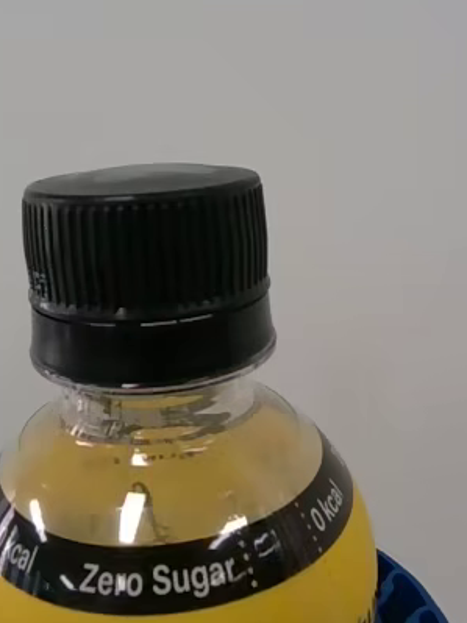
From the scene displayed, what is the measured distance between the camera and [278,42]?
0.28m

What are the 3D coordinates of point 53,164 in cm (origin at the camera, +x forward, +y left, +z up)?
(30.0, 8.9, 7.3)

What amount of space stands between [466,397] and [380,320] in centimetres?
5.0

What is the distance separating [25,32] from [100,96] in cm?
5.0

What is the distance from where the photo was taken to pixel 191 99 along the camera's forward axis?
0.28 metres

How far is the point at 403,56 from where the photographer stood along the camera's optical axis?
268mm

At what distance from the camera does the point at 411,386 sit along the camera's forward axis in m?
0.28

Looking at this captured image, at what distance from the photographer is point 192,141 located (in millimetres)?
287

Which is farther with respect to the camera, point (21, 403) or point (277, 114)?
point (21, 403)

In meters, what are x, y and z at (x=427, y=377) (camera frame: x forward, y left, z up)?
(0.279, -0.085, -0.029)

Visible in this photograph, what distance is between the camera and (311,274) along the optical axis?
0.28 meters

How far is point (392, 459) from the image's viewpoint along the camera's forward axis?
28.6cm

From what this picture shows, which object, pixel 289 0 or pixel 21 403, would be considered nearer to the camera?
pixel 289 0

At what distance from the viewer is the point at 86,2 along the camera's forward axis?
0.29 meters

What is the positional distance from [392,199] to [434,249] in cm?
2.8

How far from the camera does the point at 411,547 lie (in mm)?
290

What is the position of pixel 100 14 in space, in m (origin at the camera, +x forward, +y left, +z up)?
(0.287, 0.062, 0.139)

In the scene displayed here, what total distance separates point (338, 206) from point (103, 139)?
115 millimetres

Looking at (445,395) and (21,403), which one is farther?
(21,403)

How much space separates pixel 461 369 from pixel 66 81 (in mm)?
226

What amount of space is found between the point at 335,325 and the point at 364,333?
0.01 m
